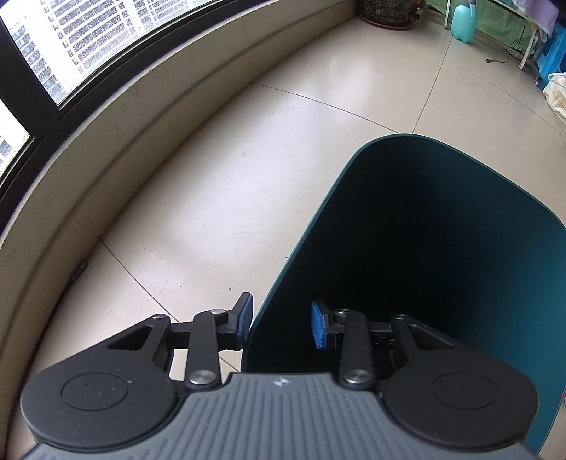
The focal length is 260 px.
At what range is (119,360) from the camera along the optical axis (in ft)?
0.211

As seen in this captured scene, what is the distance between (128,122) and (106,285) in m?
0.371

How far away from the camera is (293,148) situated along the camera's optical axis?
1.855 ft

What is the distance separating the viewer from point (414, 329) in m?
0.089

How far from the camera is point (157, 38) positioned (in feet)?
1.473

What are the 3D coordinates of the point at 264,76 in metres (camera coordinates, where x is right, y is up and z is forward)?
(-0.060, 0.524, 0.710)

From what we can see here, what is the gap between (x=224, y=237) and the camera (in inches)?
19.23

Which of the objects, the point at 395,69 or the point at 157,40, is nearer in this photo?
the point at 157,40

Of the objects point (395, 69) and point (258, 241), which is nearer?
point (258, 241)

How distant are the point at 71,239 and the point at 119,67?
419mm

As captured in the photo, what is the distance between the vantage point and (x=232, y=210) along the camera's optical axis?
51.3cm

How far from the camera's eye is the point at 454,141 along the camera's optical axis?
53.8 cm

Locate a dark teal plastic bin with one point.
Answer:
(442, 247)

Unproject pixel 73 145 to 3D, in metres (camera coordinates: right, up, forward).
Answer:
(-0.446, 0.213, 0.406)

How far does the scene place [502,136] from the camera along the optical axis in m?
0.544

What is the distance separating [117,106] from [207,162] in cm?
26.0

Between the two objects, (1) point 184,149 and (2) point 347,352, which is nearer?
(2) point 347,352

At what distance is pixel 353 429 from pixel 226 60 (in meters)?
0.824
